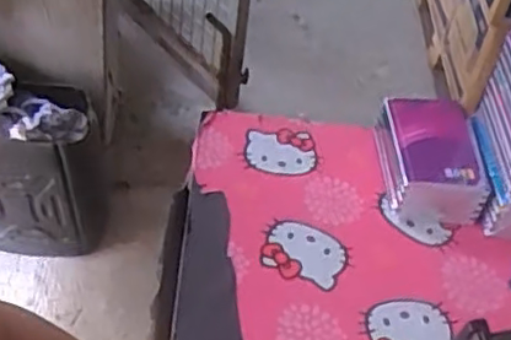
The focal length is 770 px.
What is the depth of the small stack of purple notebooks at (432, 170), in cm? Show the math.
Edge pixels: (431, 98), (431, 223)
Physical size ≈ 13.3 cm
Apparent size = 223 - 98 = 125 px
Distance = focal length · physical size / apparent size = 770 · 13.3 / 125 = 81.9 cm
